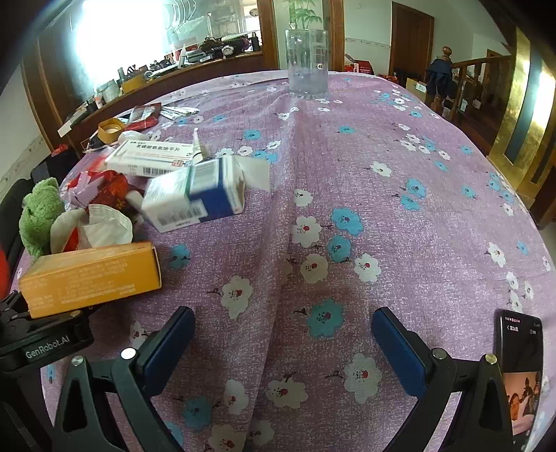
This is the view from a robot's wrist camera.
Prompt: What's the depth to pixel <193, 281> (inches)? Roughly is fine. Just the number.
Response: 5

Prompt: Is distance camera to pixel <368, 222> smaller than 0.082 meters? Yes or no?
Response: no

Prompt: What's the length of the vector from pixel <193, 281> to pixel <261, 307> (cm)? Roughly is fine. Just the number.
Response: 5

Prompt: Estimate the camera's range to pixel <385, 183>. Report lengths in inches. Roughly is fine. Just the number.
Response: 7

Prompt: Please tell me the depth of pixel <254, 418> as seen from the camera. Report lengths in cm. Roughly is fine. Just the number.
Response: 9

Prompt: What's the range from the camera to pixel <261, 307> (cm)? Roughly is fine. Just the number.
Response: 11

